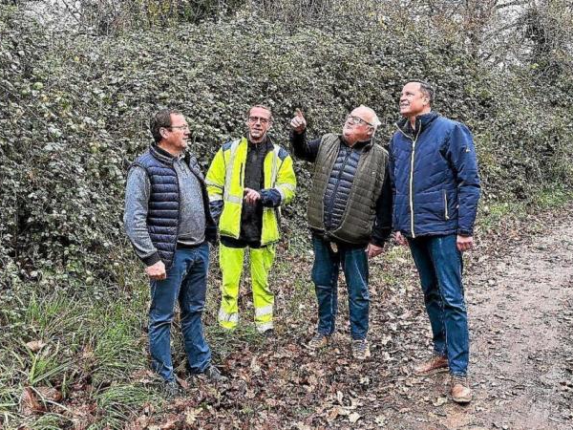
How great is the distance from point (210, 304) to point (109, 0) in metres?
6.49

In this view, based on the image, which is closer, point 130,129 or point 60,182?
point 60,182

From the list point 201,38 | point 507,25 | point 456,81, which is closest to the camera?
point 201,38

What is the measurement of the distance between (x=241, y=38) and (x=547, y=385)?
678 cm

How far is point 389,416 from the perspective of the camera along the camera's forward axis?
14.7 feet

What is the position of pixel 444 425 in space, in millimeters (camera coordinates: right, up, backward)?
(1138, -1516, -4254)

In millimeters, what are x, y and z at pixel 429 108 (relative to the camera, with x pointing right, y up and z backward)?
(1142, 852, -4727)

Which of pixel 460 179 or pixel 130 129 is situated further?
pixel 130 129

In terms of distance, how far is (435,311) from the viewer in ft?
16.2

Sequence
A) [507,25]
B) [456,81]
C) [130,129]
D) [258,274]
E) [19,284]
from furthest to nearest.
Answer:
[507,25] > [456,81] > [130,129] > [258,274] > [19,284]

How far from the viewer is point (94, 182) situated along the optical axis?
5.95 metres

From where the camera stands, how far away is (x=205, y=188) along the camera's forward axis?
186 inches

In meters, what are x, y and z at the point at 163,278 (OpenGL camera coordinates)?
(-0.88, -0.45, -4.23)

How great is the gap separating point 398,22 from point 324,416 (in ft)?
38.4

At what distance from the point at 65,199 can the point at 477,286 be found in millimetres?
5237

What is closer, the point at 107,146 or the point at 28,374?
the point at 28,374

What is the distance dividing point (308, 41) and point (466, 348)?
7.63m

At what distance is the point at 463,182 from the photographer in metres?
4.46

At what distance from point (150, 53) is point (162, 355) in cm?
512

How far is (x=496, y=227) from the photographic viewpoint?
35.4ft

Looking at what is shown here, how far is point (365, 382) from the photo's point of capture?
16.4 ft

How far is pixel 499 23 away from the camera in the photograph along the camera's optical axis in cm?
1709

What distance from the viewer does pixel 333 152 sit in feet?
17.4
